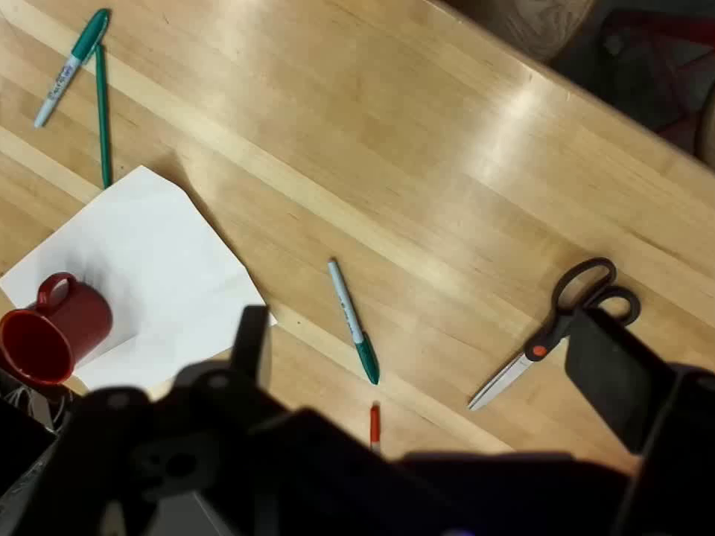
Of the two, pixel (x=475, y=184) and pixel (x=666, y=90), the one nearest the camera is pixel (x=475, y=184).
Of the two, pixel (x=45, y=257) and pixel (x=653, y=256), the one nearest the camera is pixel (x=653, y=256).
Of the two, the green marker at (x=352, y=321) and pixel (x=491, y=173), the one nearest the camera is pixel (x=491, y=173).
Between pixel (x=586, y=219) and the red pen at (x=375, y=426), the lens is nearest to pixel (x=586, y=219).
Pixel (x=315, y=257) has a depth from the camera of fifty-three centimetres.
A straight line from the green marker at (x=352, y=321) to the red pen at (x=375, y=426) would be fourteen centimetres long.
